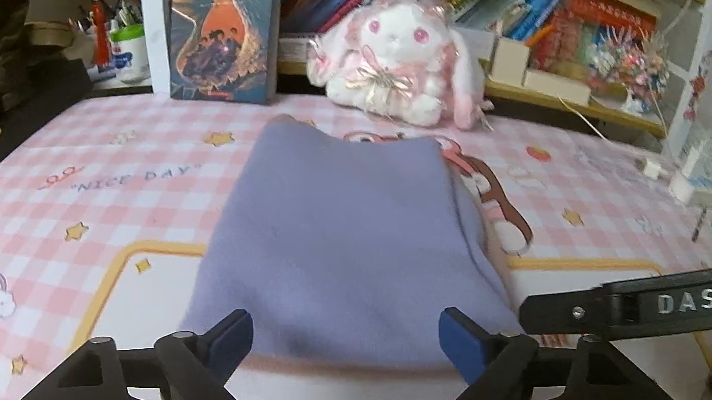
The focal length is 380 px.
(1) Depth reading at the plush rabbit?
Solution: 0.438 meters
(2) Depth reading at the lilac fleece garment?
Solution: 0.221 meters
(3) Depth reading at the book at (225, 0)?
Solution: 0.437 meters
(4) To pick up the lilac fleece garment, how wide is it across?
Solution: 0.170 meters
